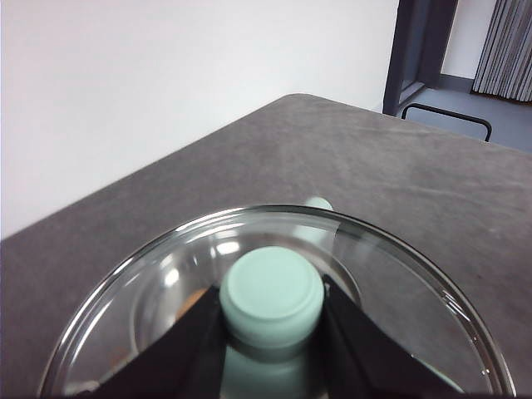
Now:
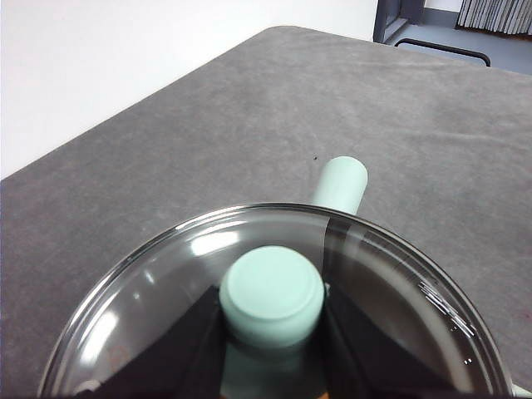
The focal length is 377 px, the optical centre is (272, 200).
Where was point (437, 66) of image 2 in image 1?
[422, 134]
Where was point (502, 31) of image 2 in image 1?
[515, 98]
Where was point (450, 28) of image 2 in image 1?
[465, 93]
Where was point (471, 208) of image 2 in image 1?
[428, 246]
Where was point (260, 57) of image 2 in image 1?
[277, 119]
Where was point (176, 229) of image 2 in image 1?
moved
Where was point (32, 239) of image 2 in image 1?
[94, 246]
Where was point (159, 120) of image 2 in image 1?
[192, 164]
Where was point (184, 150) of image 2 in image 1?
[210, 189]
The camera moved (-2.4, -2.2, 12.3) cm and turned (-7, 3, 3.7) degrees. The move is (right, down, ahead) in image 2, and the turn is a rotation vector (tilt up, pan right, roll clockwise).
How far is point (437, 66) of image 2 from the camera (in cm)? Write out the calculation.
In image 1: (422, 134)
Lens distortion: small
With the camera's turn undone = (422, 134) rotated by (7, -3, -3.7) degrees = (398, 78)
Parallax in x = 398 - 437 = -39 px
Pixels from centre = 398 - 272 = 126 px
Depth = (focal length · move right - pixels from centre · move ahead) / parallax = (377 · (-2.4) - 126 · 12.3) / (-39) = (-904.8 - 1549.8) / (-39) = -2454.6 / (-39) = 62.9 cm
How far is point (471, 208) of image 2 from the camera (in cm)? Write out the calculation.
In image 1: (428, 246)
Lens distortion: small
With the camera's turn undone = (428, 246) rotated by (7, -3, -3.7) degrees = (406, 190)
Parallax in x = 406 - 471 = -65 px
Pixels from centre = 406 - 272 = 134 px
Depth = (focal length · move right - pixels from centre · move ahead) / parallax = (377 · (-2.4) - 134 · 12.3) / (-65) = (-904.8 - 1648.2) / (-65) = -2553 / (-65) = 39.3 cm
